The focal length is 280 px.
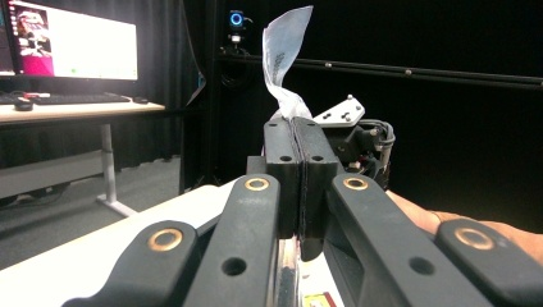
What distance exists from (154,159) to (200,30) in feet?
5.279

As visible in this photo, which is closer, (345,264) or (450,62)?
(345,264)

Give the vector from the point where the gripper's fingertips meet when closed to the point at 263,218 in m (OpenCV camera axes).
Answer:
(-0.012, 0.013, -0.046)

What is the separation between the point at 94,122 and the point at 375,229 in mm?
1318

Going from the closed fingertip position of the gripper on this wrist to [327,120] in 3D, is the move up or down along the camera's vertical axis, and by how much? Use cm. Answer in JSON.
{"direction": "up", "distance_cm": 3.6}

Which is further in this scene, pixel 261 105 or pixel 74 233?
pixel 74 233

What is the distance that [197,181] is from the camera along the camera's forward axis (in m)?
1.740

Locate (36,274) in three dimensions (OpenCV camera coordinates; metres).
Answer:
(-0.361, 0.186, 0.425)

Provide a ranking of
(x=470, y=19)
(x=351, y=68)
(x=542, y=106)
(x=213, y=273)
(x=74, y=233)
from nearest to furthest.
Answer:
(x=213, y=273) < (x=542, y=106) < (x=470, y=19) < (x=351, y=68) < (x=74, y=233)

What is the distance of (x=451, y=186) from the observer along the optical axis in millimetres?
922

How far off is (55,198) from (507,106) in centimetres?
250.2

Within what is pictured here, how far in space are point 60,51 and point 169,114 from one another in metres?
0.717

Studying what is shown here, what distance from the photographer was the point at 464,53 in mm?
860

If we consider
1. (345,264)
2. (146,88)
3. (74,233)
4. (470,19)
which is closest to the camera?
(345,264)

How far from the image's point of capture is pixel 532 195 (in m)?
0.814

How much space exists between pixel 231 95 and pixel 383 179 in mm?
1290

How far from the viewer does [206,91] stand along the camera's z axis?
149.4cm

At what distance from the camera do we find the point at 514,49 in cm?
79.4

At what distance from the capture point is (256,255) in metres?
0.055

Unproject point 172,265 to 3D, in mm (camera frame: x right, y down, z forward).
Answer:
(-19, 21, 52)

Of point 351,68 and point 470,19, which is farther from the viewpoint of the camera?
point 351,68

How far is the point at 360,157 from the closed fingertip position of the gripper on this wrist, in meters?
0.183

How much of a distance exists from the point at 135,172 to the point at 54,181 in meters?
0.889

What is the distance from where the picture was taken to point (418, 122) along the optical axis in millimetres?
948

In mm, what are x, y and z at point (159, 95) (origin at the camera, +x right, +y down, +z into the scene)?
(-998, -524, 2476)

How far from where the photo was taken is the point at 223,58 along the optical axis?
1.416m

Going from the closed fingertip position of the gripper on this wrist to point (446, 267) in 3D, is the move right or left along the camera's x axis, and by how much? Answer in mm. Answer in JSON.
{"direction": "right", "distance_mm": 22}
